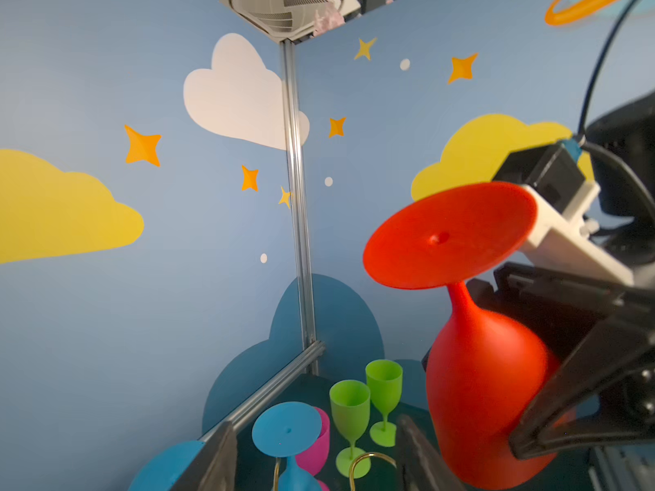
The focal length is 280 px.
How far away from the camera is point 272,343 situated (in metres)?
0.78

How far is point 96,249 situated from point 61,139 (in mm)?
146

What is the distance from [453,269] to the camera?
11.1 cm

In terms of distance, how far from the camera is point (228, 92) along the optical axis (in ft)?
2.09

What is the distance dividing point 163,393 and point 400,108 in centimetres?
77.8

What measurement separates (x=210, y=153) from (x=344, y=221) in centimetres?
38.8

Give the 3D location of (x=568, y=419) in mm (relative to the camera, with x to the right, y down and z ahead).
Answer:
(131, 89, 150)

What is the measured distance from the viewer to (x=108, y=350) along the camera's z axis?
0.42 meters

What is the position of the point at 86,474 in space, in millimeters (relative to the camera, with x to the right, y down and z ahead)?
(-381, 335, 385)

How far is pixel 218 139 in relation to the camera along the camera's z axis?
61.2 centimetres

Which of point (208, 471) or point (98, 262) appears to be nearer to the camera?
point (208, 471)

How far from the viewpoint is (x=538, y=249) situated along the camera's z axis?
0.17m

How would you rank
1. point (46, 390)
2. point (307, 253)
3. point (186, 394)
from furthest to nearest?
point (307, 253) → point (186, 394) → point (46, 390)

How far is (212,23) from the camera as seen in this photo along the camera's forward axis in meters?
0.60

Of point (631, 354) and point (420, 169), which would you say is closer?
point (631, 354)

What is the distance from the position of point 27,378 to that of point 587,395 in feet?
1.88

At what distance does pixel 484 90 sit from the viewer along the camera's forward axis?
2.033 ft
